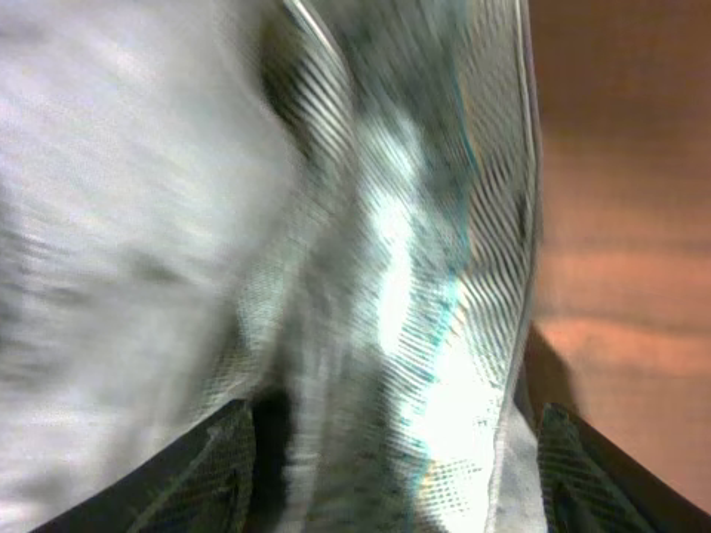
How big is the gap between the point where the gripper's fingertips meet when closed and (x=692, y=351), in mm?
133

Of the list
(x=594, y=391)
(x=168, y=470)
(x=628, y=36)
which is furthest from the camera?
(x=594, y=391)

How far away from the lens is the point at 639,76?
0.149 m

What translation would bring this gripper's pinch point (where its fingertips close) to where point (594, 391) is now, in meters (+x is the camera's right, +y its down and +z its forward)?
(0.082, 0.013, 0.078)

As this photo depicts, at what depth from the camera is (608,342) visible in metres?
0.168

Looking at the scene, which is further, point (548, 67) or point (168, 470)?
point (548, 67)

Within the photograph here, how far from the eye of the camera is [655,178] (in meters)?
0.154

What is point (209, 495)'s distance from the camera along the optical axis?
0.259 ft

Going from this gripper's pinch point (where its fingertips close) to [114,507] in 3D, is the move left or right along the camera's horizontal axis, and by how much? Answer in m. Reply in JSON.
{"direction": "left", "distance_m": 0.037}

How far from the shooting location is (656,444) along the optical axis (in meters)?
0.172

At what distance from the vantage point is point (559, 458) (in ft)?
0.269

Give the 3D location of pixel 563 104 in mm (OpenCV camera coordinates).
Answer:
(70, -55, 156)

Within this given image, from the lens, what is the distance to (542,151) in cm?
16.0

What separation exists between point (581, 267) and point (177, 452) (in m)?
0.144

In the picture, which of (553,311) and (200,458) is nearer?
(200,458)

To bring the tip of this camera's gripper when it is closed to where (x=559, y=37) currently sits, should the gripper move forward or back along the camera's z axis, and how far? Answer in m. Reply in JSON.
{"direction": "forward", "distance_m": 0.057}

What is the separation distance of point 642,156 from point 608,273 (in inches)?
1.63

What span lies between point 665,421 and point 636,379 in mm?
20

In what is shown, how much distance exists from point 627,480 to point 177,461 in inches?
2.46

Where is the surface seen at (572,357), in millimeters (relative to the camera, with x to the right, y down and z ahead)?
(81, 34, 172)

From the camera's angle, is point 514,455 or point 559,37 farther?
point 514,455

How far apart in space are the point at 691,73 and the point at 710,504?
6.28 inches

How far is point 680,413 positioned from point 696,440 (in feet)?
0.042

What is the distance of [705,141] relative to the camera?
14.9 cm

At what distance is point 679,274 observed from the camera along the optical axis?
0.159m

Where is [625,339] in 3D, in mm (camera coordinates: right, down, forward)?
(99, 27, 167)

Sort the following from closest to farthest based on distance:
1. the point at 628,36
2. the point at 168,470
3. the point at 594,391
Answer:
the point at 168,470 → the point at 628,36 → the point at 594,391
